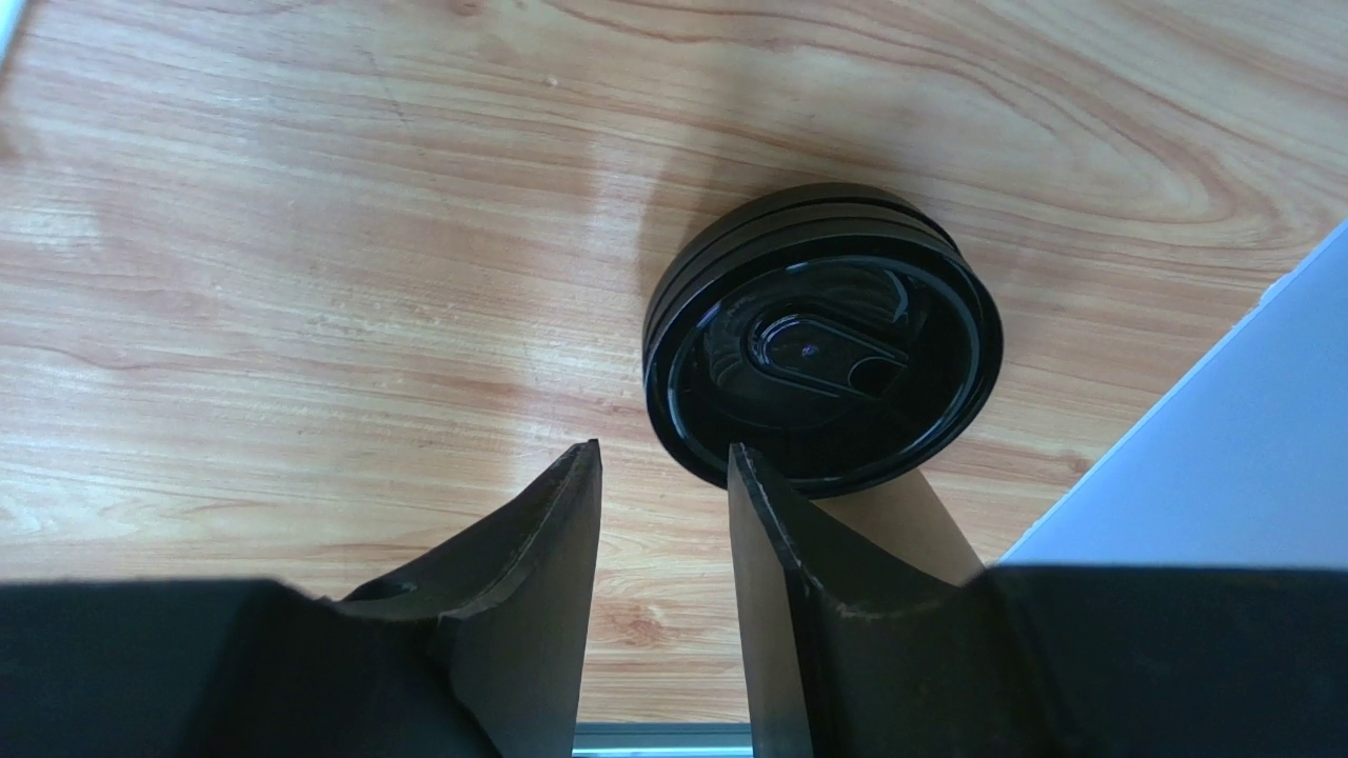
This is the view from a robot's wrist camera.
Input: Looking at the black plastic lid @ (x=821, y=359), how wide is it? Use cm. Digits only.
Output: 8.4
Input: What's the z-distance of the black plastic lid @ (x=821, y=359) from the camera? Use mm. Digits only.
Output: 186
